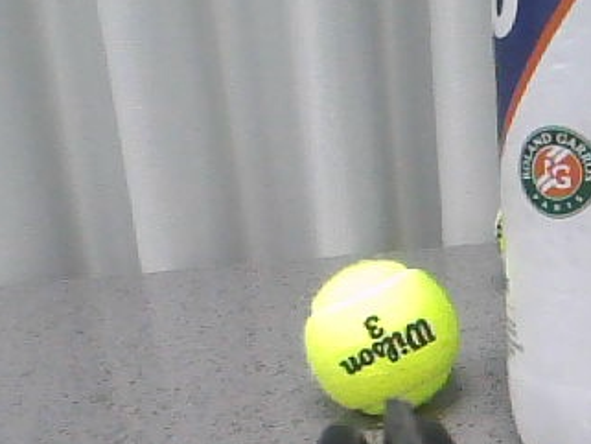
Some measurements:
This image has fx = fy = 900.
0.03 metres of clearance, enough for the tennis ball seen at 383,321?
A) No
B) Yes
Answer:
A) No
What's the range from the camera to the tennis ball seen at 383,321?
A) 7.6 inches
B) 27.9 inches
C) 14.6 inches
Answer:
C) 14.6 inches
